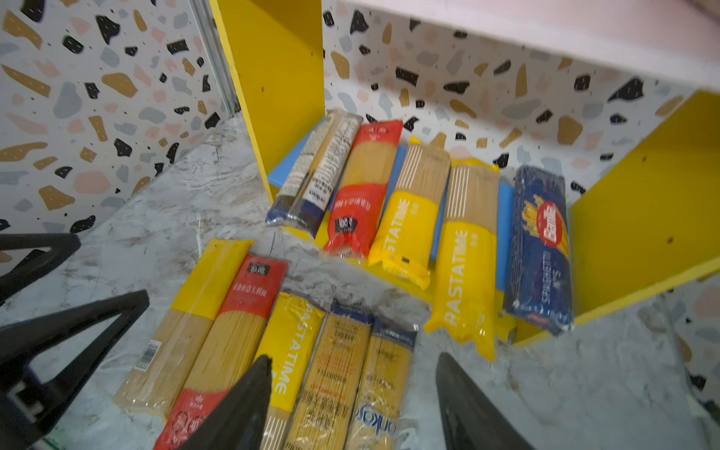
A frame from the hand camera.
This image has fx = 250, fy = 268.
In this photo, would you say the dark blue pack @ x=538, y=293 is down or up from the red pack @ x=356, y=213? down
For a robot that picked up the dark blue pack @ x=538, y=293, which way would it carry it to reach the red pack @ x=356, y=213, left or right in the frame? left
